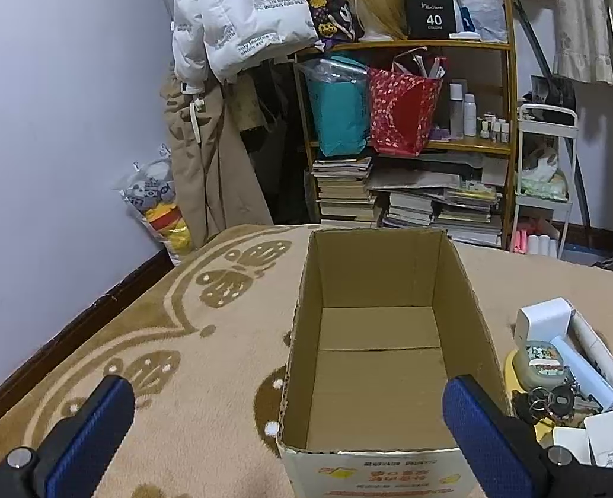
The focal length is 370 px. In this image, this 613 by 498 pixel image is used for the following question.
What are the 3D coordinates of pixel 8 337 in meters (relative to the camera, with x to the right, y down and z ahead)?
(-0.934, 0.263, 0.842)

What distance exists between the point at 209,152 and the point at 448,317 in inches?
39.32

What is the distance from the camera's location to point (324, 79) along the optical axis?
3.292 ft

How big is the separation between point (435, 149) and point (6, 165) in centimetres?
133.0

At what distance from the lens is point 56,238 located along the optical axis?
98.5 centimetres

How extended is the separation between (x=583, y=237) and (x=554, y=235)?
0.254 m

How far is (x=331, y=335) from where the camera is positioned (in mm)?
394

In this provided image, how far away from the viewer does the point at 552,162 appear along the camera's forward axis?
924 millimetres

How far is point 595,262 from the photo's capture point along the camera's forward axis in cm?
108.3

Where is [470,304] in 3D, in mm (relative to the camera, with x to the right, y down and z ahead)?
(136, 44, 278)

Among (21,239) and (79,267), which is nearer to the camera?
(21,239)

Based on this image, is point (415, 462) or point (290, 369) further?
point (290, 369)

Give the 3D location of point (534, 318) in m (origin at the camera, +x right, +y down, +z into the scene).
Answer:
(0.242, 0.069, 0.327)

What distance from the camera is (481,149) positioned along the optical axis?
98.7cm

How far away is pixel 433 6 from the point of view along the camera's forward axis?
83.8cm

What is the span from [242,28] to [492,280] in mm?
746

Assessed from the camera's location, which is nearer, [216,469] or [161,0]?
[216,469]

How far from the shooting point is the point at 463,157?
3.512 feet

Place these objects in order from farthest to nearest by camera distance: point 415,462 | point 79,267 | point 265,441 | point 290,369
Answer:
point 79,267, point 265,441, point 290,369, point 415,462

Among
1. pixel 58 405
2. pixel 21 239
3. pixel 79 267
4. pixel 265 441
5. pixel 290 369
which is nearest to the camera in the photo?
pixel 290 369

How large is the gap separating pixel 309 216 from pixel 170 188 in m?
0.509

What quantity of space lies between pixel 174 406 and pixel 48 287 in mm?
942

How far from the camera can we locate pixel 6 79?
734 mm
